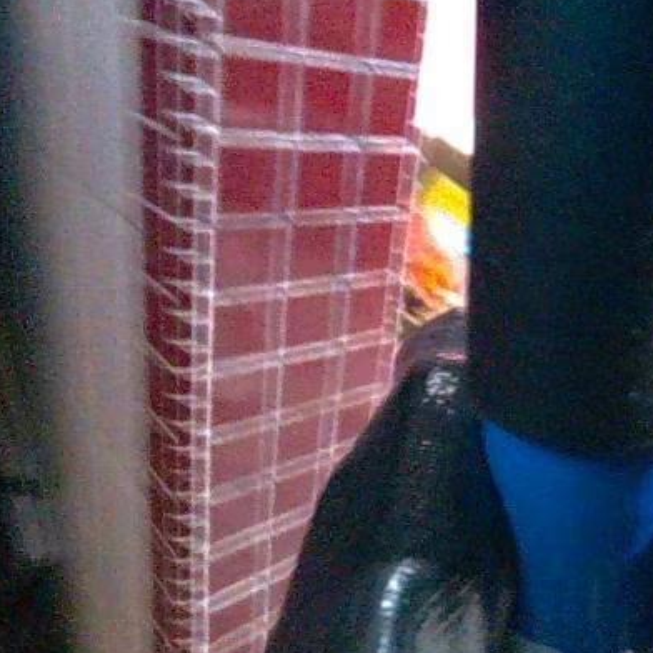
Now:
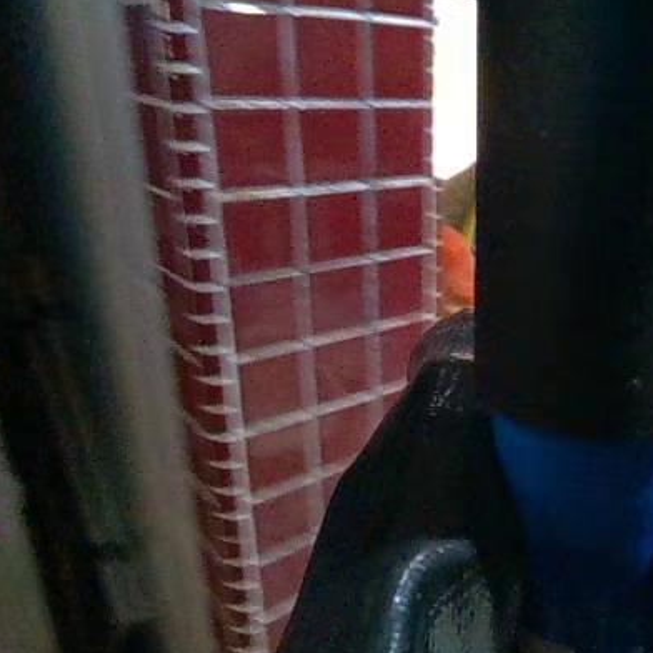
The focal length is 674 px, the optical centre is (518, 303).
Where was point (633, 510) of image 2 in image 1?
on the gripper
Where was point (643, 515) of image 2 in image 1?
on the gripper
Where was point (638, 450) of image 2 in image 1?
on the gripper
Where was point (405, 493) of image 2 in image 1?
on the gripper
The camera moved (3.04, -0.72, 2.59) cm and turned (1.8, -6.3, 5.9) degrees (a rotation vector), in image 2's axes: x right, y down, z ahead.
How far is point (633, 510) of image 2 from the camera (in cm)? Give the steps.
In image 1: it moves with the camera, so can't triangulate
Depth ≈ 6.0 cm
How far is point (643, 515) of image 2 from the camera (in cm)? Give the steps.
In image 1: it moves with the camera, so can't triangulate
Depth ≈ 6.0 cm
